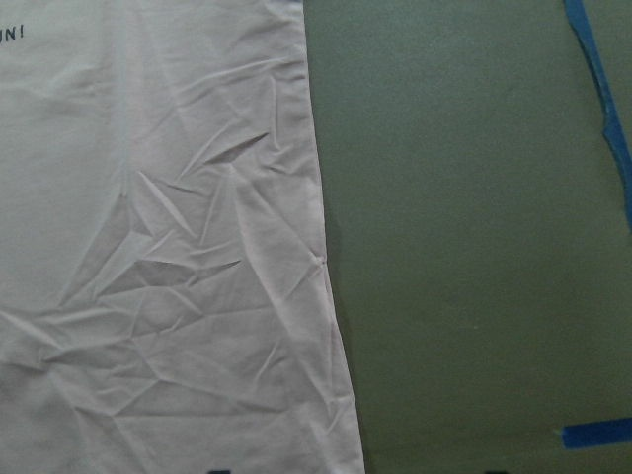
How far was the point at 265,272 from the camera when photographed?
0.24 meters

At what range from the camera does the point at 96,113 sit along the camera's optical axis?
0.917ft

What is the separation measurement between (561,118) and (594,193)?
0.140 feet

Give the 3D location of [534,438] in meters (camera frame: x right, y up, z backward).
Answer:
(0.102, -0.095, -0.213)

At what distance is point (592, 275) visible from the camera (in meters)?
0.22

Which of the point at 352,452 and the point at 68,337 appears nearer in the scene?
the point at 352,452

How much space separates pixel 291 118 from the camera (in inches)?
10.25

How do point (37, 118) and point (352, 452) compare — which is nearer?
point (352, 452)

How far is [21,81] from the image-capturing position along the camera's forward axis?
0.29 m

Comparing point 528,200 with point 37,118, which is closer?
point 528,200

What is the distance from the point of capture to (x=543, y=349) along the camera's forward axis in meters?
0.22

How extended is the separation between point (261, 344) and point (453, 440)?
105 mm

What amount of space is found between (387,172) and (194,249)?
0.12m

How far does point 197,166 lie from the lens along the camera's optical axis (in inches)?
10.34

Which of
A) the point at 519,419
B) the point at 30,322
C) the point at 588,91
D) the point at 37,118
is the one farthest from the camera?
the point at 37,118

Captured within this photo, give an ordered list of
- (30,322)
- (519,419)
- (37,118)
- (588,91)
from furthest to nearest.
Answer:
(37,118) → (30,322) → (588,91) → (519,419)

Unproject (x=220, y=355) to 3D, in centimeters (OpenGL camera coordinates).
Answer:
(-5.1, -6.3, -24.2)

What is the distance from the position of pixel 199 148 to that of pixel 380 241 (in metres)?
0.12

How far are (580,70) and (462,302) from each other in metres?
0.14

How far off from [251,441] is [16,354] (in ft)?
0.48

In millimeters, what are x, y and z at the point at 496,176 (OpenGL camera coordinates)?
(93, 31, -237)

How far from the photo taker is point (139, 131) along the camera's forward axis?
0.892 feet

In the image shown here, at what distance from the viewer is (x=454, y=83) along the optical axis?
0.818 ft
